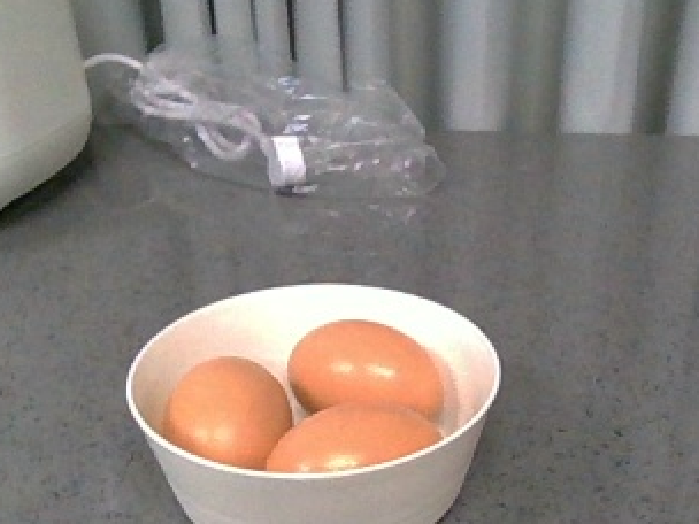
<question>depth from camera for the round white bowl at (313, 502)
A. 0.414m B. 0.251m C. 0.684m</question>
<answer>B</answer>
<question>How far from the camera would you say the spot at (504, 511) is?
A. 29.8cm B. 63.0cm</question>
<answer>A</answer>
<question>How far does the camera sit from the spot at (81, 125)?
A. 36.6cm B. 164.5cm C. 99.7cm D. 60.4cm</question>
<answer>D</answer>
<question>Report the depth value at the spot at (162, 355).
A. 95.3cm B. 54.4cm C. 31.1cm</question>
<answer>C</answer>
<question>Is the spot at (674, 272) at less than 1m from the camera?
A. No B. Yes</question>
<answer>B</answer>
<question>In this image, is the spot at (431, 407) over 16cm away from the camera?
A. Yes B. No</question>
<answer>A</answer>
